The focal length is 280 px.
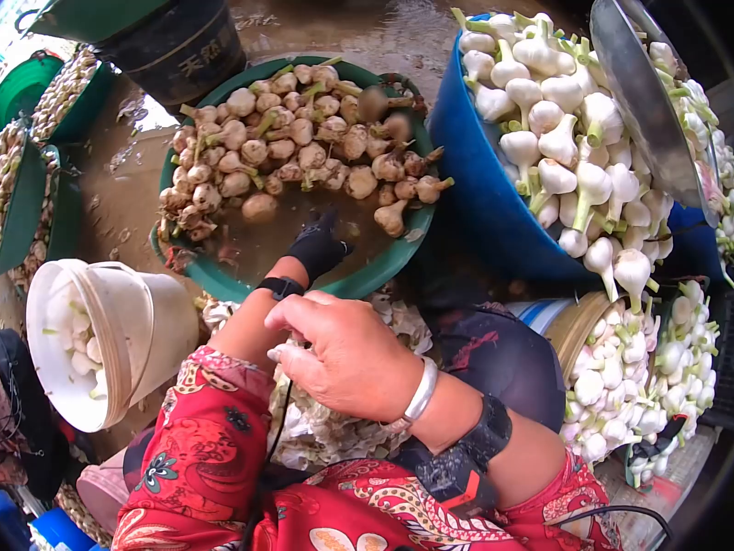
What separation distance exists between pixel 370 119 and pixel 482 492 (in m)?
0.57

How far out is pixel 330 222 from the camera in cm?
44.1

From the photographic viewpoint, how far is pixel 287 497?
6.72 inches

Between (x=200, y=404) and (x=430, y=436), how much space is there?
0.587 ft

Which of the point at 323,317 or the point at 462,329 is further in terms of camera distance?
the point at 462,329

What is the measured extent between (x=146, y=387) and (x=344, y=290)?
1.299 ft

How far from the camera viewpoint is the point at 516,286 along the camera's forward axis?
608 millimetres

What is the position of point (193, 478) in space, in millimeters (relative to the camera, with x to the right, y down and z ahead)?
(-112, 139, 125)

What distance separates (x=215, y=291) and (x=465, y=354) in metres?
0.42

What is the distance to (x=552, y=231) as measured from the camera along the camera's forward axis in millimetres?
330

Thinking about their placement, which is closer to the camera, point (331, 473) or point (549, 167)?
point (549, 167)

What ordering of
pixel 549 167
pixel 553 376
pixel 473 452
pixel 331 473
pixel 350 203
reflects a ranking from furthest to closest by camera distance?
pixel 350 203
pixel 331 473
pixel 549 167
pixel 553 376
pixel 473 452

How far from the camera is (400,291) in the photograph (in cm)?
62.3

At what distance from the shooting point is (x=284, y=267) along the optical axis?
34.7 cm

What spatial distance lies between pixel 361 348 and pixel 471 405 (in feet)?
0.28

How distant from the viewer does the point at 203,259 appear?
1.572 feet

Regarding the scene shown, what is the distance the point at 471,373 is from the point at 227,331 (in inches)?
10.25

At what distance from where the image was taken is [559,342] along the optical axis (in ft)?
1.05

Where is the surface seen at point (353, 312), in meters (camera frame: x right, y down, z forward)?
(-0.009, 0.023, 0.179)

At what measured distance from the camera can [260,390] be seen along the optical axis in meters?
0.25

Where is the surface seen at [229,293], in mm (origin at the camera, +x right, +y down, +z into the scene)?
(-246, 35, 463)

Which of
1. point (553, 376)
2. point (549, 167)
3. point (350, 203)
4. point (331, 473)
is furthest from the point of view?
point (350, 203)
